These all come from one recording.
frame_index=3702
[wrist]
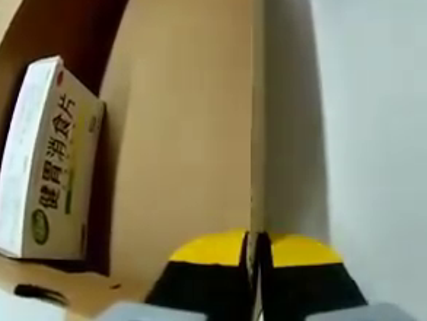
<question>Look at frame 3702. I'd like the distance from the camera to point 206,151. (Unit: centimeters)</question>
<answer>18.9 cm.</answer>
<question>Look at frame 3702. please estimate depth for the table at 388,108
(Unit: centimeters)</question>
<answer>17.1 cm.</answer>
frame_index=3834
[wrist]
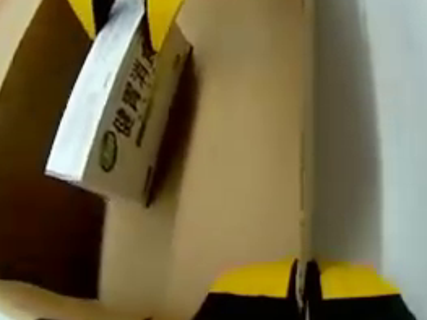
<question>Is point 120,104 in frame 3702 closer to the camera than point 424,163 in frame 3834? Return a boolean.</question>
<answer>False</answer>
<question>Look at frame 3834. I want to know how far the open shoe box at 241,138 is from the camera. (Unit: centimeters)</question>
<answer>19.6 cm.</answer>
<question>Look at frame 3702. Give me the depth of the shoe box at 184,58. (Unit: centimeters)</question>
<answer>21.3 cm.</answer>
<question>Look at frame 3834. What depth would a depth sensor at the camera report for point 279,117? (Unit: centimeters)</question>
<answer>19.2 cm.</answer>
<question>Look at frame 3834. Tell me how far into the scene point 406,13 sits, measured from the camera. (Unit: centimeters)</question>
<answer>18.9 cm.</answer>
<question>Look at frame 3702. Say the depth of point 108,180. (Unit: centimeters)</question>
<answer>20.2 cm.</answer>
